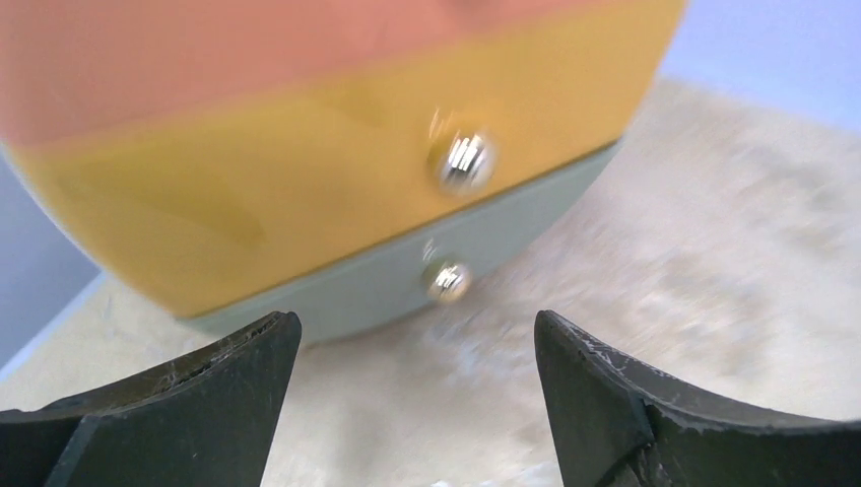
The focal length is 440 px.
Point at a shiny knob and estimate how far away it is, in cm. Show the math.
Pixel: (447, 273)
Opposite edges: (425, 281), (471, 281)
Apparent span = 471 - 425 = 46 px
Physical span ≈ 2.2 cm
Distance = focal length · physical span / apparent span = 440 · 2.2 / 46 = 21.0 cm
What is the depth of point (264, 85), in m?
0.105
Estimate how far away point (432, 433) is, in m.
0.228
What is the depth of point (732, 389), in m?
0.251
